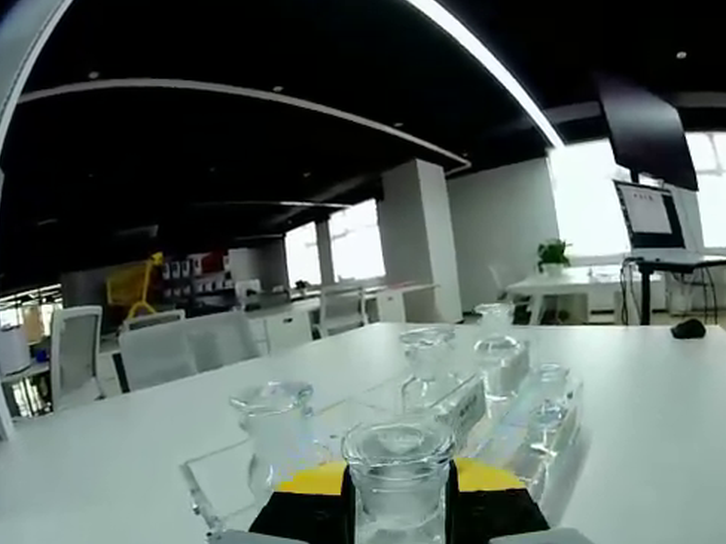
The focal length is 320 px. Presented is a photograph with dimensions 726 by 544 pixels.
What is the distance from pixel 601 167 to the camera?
3.481 m

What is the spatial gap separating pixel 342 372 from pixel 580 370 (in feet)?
1.581

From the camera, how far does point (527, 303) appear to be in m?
2.351

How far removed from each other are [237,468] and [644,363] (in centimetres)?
60.4

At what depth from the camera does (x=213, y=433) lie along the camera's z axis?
0.400m

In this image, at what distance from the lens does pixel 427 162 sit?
4518mm

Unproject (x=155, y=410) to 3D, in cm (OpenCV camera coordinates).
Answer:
(-43.8, 26.4, 49.7)

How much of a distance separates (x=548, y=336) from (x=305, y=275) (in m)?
5.547

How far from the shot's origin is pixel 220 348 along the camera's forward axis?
89.9 centimetres

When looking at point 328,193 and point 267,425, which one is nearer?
point 267,425

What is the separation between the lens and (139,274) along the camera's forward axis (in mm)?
1952

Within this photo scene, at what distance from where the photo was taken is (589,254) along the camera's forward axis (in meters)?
3.769

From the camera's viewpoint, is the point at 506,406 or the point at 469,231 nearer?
the point at 506,406

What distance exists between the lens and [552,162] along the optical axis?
4.078 meters

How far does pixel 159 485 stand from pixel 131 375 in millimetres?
590

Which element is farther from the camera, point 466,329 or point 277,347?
point 277,347

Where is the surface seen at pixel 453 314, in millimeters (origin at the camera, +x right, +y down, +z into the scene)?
(1309, 609, 4429)

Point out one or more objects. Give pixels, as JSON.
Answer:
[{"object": "clear glass reagent bottle", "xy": [397, 519]}, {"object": "clear acrylic reagent rack", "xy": [500, 430]}]
